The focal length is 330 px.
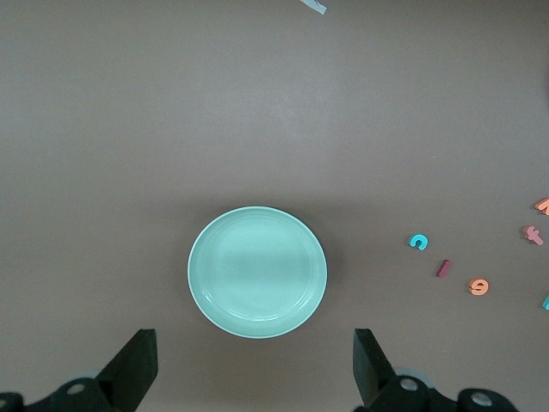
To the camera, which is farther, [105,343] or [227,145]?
[105,343]

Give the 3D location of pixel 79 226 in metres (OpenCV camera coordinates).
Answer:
(-0.287, 0.030, 0.489)

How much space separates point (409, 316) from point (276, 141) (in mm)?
333

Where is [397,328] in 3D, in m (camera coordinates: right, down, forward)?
(0.191, 0.191, 0.510)

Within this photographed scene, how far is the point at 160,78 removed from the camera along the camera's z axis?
0.454 m

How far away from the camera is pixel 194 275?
477 millimetres

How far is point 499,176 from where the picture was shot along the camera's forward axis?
47.1 centimetres

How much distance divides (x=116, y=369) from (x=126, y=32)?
46.0 centimetres

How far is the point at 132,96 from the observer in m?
0.458

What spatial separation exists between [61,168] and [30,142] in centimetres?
5.4

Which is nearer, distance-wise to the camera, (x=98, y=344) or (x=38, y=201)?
(x=38, y=201)

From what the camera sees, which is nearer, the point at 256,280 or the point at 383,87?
the point at 383,87

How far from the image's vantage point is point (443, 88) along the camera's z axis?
0.452m

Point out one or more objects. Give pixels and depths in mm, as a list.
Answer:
- green plate (258, 272): 493 mm

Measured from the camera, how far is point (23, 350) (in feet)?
1.713

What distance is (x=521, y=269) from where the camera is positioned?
0.493 meters

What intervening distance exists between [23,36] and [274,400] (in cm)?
64.1

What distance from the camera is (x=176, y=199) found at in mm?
481
